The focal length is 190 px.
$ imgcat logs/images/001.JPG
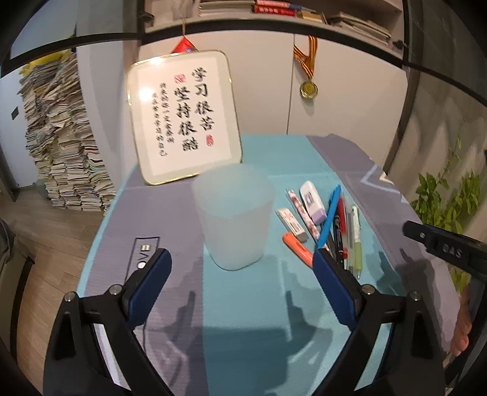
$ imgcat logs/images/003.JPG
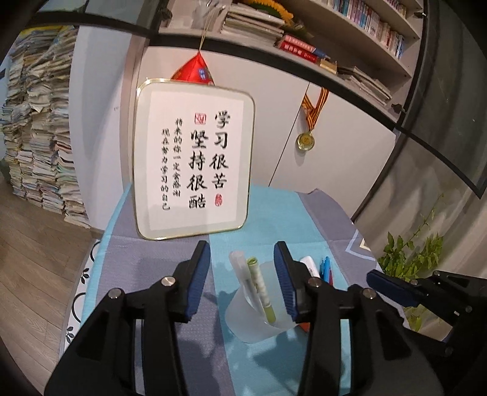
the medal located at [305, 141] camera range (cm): 59.1
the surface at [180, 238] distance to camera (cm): 28.7
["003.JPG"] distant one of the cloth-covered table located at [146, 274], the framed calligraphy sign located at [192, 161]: framed calligraphy sign
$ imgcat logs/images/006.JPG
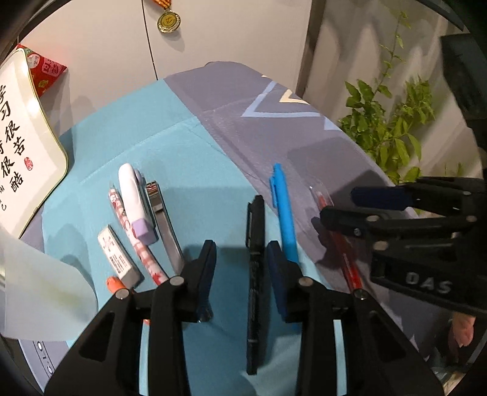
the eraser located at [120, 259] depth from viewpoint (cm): 11.5
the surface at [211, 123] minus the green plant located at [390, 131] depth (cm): -17.6
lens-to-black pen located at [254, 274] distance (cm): 11.8
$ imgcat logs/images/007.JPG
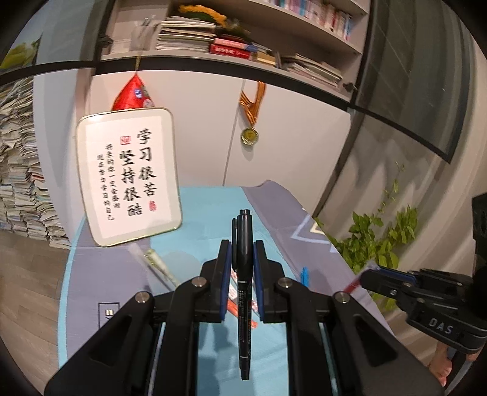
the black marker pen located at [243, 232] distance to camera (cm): 12.0
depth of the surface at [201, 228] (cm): 38.1
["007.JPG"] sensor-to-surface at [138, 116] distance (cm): 27.4
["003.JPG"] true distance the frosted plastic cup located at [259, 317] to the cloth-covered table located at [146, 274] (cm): 16.9
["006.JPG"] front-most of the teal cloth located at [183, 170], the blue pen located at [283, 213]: blue pen
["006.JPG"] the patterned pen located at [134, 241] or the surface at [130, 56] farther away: surface at [130, 56]
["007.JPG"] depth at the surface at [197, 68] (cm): 46.6
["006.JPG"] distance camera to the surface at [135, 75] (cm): 35.9
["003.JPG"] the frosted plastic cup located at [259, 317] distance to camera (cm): 13.5
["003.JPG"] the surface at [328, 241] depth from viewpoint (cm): 38.4
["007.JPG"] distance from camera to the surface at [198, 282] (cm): 7.8
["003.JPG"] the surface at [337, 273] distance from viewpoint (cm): 31.4
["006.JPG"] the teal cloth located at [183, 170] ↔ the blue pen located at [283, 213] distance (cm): 10.0
